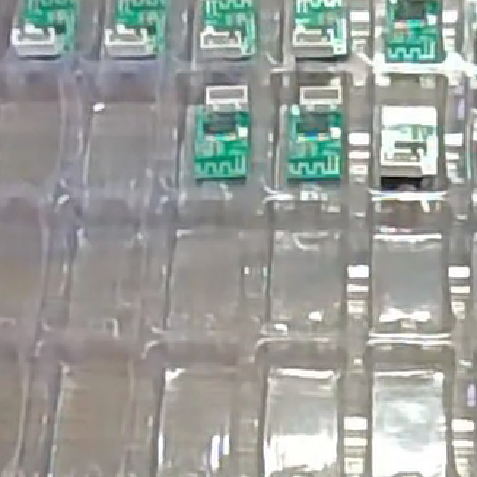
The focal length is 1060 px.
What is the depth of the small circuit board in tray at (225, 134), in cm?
32.7
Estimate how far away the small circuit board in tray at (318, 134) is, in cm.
32.8
